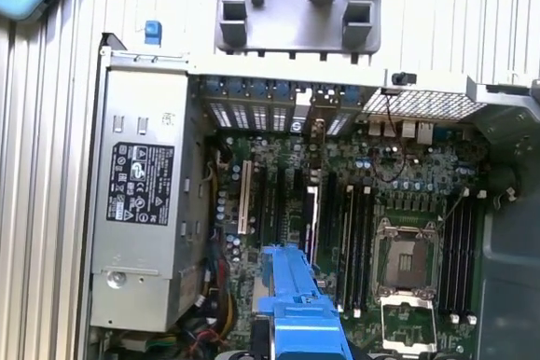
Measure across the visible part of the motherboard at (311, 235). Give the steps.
Physical size ~ 31.4 cm
Opposite edges: (219, 231), (480, 244)
Size in the image = sqrt((480 - 219)**2 + (244 - 231)**2) = 261 px
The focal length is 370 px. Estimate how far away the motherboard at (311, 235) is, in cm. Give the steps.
Depth = focal length * physical size / size in the image = 370 * 31.4 / 261 = 44.5 cm
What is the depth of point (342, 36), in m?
0.450
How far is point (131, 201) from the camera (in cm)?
29.7
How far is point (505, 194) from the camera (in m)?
0.411
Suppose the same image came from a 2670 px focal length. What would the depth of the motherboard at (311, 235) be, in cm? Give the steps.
Depth = focal length * physical size / size in the image = 2670 * 31.4 / 261 = 321.2 cm
